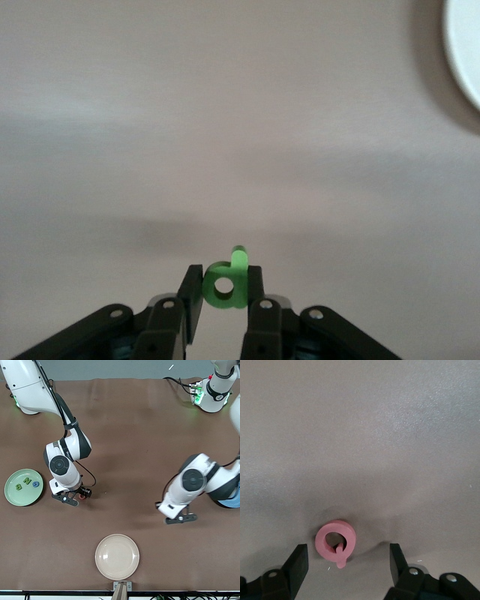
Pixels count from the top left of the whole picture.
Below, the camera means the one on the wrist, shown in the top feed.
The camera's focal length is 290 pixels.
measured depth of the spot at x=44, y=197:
238 millimetres.
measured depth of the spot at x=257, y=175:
241 millimetres.
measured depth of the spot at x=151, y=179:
239 millimetres.
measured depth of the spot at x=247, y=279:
150 millimetres.
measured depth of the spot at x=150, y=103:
230 millimetres.
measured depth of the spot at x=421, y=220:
251 millimetres.
